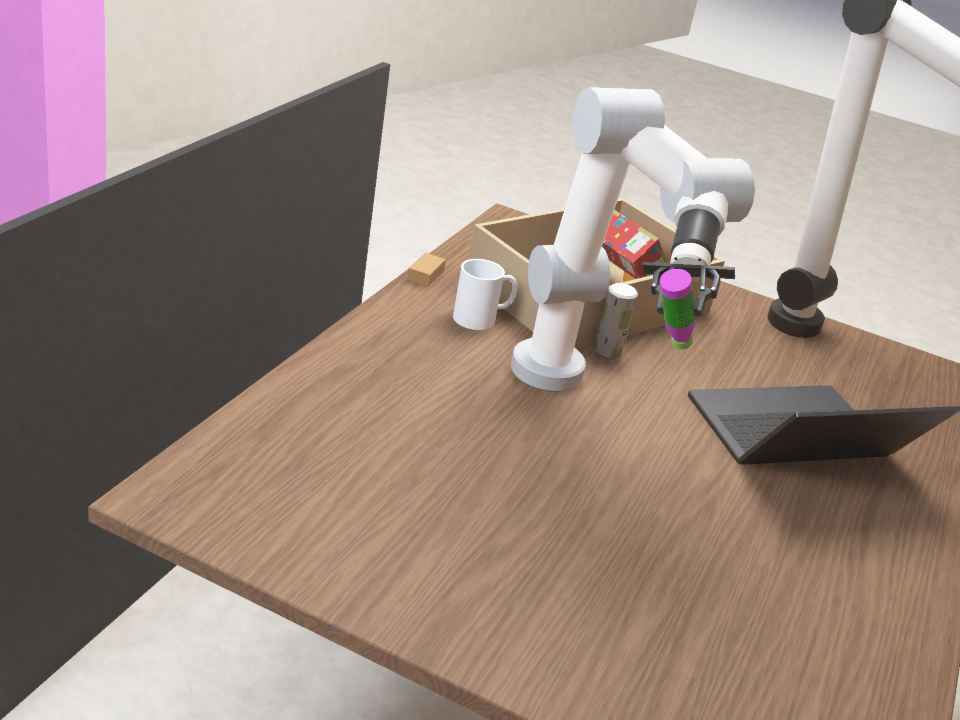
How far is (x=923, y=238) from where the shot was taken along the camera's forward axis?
4.848 metres

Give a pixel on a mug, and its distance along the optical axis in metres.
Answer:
[481, 294], 2.090 metres

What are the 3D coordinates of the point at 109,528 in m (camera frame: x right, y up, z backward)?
(-0.503, -0.229, -1.565)

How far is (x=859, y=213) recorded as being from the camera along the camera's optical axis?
497.4cm

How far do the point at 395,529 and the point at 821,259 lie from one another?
1.090 m

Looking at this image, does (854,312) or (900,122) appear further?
(900,122)

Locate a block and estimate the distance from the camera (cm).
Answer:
(426, 269), 223.7 cm

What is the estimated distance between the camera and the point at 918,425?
73.26 inches

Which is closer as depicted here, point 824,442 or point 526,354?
point 824,442

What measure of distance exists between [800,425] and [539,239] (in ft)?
2.541

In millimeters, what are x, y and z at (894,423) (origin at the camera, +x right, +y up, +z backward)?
(659, -101, -1831)

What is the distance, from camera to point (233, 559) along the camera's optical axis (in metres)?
1.521

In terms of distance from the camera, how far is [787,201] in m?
4.958

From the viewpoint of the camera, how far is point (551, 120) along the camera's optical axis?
5.349 meters

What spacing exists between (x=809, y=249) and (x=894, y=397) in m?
0.326

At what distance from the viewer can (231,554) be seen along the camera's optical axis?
5.013 feet

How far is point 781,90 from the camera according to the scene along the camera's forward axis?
6.352 metres

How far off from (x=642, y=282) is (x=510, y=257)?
250mm

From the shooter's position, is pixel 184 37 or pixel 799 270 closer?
pixel 799 270
